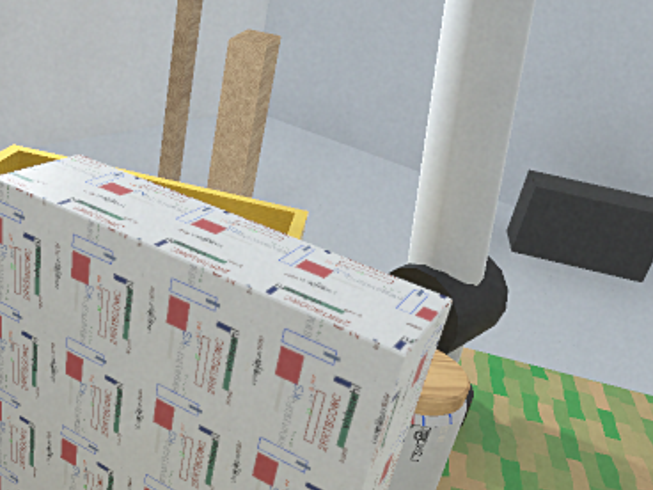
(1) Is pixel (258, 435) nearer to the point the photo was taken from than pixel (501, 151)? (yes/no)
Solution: yes
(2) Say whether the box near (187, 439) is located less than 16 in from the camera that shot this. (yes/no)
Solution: yes
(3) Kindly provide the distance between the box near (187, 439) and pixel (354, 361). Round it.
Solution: 4 in
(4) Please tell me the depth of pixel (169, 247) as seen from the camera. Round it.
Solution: 12 in
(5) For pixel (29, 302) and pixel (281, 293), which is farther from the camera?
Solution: pixel (29, 302)
